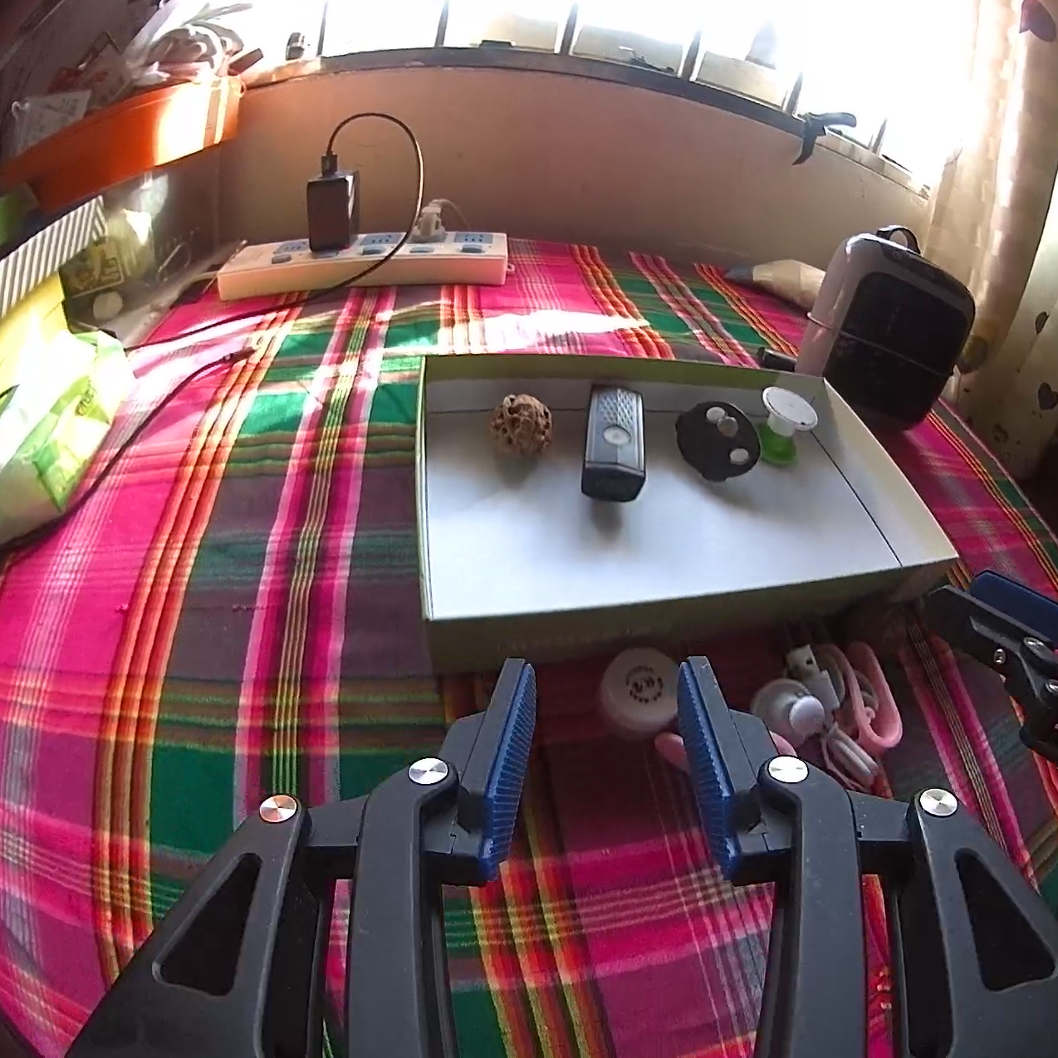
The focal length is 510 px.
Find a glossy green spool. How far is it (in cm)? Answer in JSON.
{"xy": [783, 428], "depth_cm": 26.6}
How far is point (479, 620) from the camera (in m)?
0.141
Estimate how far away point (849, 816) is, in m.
0.064
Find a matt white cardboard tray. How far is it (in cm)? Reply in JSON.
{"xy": [895, 519], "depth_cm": 25.0}
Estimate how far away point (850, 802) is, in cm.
6.8
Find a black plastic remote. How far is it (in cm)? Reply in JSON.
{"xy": [613, 453], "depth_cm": 21.8}
